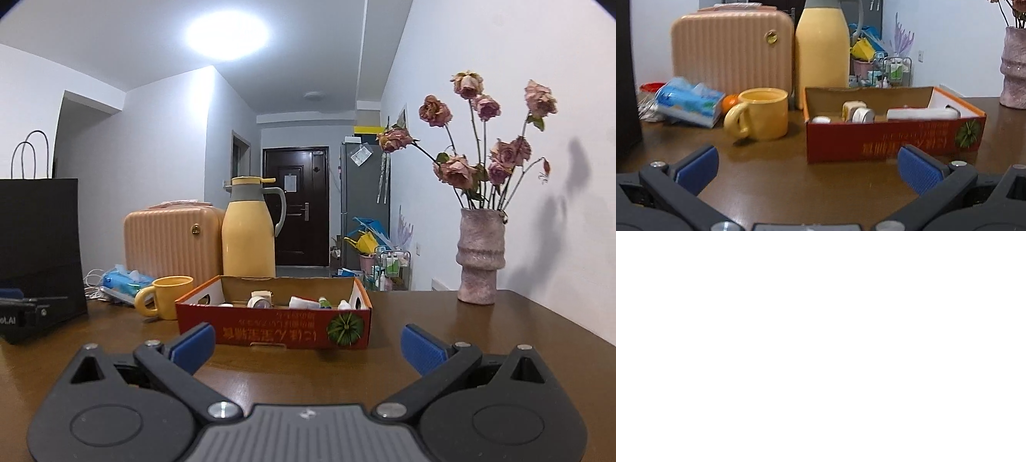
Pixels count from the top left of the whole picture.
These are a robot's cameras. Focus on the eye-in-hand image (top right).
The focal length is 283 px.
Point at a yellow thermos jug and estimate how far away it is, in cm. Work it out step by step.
Location: (823, 47)
Edges: (795, 43), (849, 49)
Apparent size = √((849 − 795)² + (49 − 43)²) = 54 px
Actual size ≈ 13.3 cm
Depth = focal length × actual size / apparent size = 283 × 13.3 / 54 = 69.7 cm
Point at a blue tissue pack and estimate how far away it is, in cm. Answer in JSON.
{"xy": [689, 103], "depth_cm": 54.0}
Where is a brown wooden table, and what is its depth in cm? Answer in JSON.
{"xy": [810, 188], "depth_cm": 36.4}
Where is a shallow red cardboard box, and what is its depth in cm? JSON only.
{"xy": [889, 141], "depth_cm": 42.6}
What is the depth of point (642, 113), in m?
0.573
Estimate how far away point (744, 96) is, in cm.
55.1
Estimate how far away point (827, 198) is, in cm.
34.1
